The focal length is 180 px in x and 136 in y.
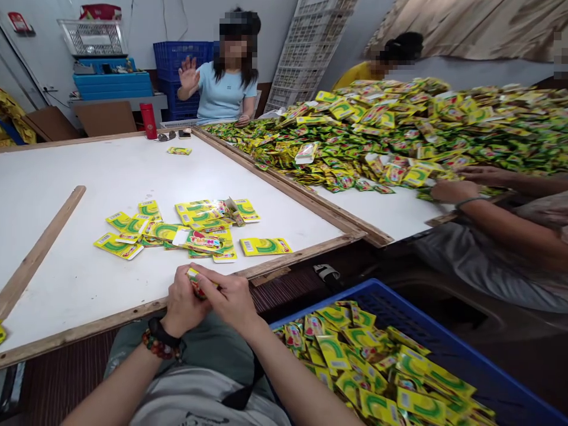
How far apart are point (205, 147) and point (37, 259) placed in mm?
872

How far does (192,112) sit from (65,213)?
227.3 cm

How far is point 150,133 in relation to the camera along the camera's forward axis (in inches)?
32.18

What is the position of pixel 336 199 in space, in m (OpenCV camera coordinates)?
(0.154, -0.061, 0.783)

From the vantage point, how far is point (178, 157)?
77.0cm

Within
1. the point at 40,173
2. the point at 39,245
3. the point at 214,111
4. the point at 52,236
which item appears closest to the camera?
the point at 39,245

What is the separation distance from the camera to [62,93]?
116.6 centimetres

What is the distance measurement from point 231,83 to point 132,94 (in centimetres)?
137.8

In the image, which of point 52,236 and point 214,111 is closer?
point 52,236

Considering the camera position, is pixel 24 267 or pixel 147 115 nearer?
pixel 24 267

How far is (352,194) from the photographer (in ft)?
2.724

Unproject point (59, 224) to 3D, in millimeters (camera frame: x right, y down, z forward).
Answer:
(-583, 46, 303)

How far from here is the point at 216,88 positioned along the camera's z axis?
1.060 m

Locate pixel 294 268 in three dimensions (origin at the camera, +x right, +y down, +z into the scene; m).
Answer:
(0.049, 0.439, 1.276)

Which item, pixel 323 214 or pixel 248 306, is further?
pixel 323 214

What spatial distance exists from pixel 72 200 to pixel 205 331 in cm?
61.1

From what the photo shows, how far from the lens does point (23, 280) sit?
189 mm

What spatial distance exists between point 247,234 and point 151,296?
0.302 meters

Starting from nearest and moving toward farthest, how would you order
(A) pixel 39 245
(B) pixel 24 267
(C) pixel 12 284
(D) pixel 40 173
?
(C) pixel 12 284
(B) pixel 24 267
(A) pixel 39 245
(D) pixel 40 173

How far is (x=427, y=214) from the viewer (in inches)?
33.54

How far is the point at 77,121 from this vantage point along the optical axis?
135.9 cm

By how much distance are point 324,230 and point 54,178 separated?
3.815 feet

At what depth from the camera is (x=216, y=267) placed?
0.405m
